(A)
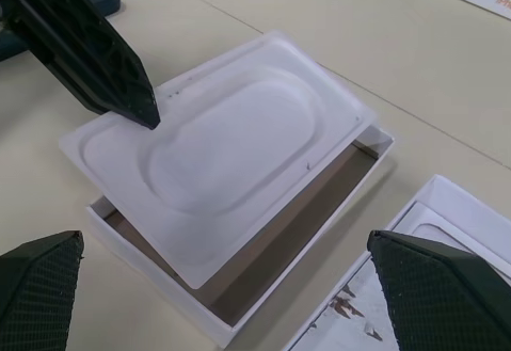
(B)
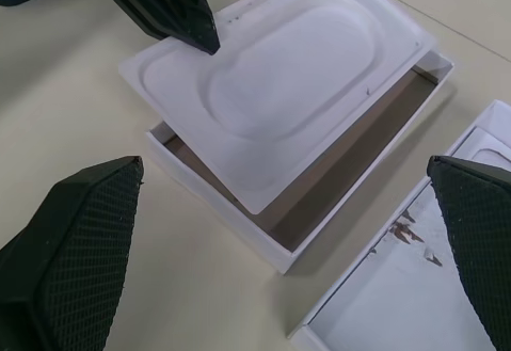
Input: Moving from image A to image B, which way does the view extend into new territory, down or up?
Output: down
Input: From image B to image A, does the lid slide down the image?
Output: yes
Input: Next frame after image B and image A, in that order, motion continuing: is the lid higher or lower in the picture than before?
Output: lower
